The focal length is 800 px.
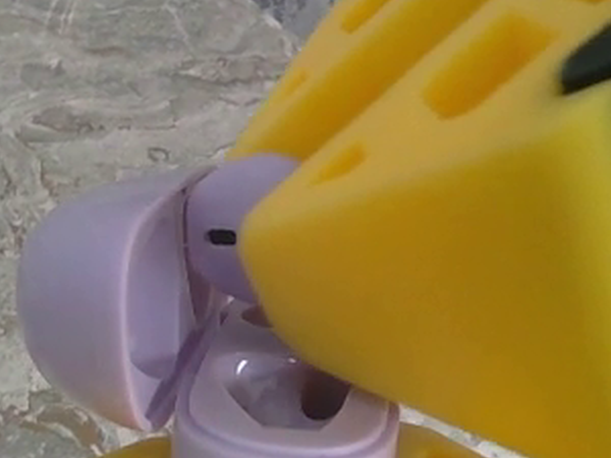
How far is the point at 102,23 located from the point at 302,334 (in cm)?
47.3

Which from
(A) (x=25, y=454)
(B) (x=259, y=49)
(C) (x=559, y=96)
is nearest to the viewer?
(C) (x=559, y=96)

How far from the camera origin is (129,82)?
0.467 metres

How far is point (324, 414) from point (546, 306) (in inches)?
1.30

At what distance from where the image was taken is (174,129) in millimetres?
458

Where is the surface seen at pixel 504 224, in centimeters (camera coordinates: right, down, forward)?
(1.1, 0.0, 4.7)

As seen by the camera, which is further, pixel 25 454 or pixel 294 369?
pixel 25 454

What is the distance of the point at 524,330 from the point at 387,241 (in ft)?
0.033

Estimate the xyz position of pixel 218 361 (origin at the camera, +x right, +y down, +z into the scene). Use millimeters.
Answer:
(-8, 12, 73)

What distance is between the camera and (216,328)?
7.9 cm

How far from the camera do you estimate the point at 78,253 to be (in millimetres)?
68

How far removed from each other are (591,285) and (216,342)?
40 millimetres

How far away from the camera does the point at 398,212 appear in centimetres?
5.1

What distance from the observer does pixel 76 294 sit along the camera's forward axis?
68 millimetres

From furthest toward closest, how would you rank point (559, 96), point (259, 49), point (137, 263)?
point (259, 49) → point (137, 263) → point (559, 96)

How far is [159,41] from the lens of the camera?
1.698ft

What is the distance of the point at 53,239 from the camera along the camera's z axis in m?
0.070

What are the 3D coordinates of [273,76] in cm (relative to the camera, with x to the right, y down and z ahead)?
(-2.3, -10.9, 56.6)

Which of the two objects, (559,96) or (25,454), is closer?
(559,96)

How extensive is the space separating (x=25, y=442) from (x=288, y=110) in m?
0.242

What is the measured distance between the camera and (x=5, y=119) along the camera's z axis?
1.280 ft
